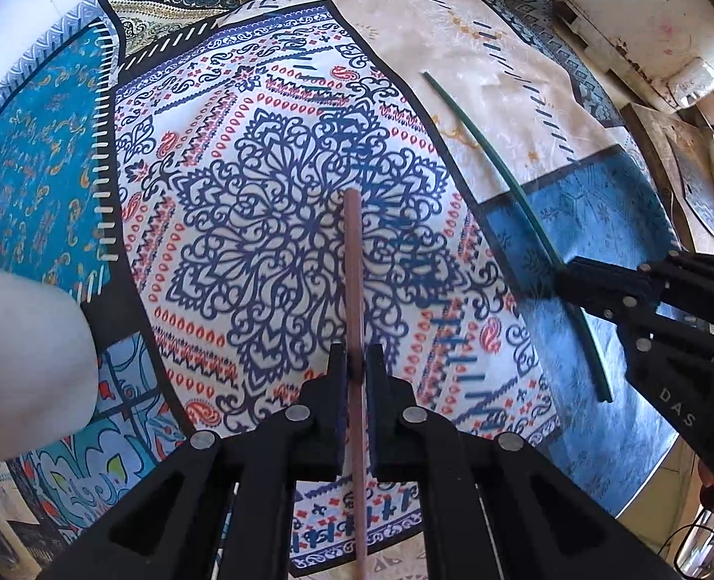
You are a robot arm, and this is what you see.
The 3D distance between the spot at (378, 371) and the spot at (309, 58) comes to 17.5 cm.
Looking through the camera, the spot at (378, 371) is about 10.2 cm away.
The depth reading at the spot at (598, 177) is 16.3 cm.
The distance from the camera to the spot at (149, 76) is 13.4 cm.
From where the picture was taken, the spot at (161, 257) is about 12.5 cm away.
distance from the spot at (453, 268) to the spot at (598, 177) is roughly 15.1 cm
